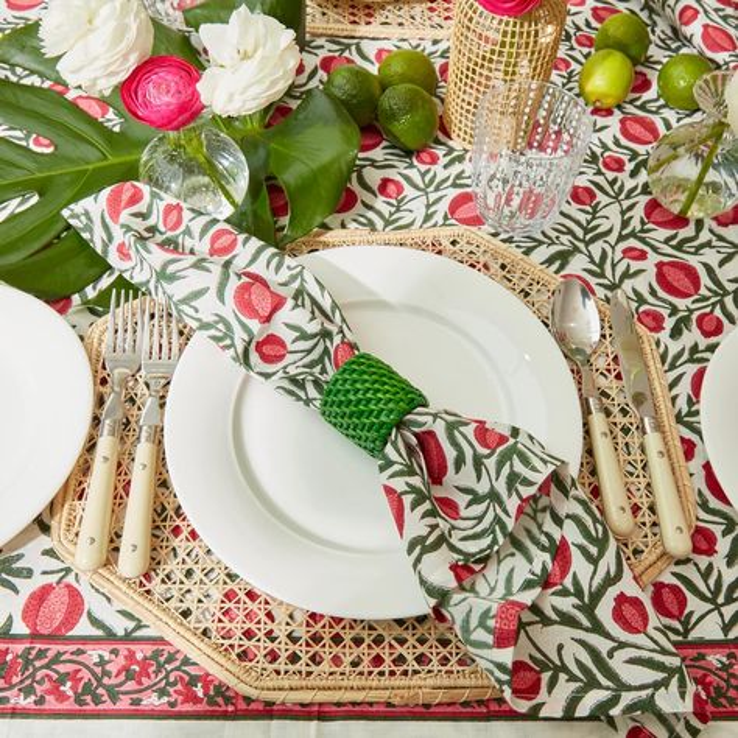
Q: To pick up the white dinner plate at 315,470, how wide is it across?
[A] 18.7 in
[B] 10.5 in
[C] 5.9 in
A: B
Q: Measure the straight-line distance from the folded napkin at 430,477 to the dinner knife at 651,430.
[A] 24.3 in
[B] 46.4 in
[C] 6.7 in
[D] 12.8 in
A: C
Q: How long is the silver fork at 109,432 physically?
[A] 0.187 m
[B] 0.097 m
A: A
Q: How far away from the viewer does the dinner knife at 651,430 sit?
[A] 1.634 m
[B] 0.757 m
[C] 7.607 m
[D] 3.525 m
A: B
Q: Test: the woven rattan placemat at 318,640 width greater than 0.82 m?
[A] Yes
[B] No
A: B
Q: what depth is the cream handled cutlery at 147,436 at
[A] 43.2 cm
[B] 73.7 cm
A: B
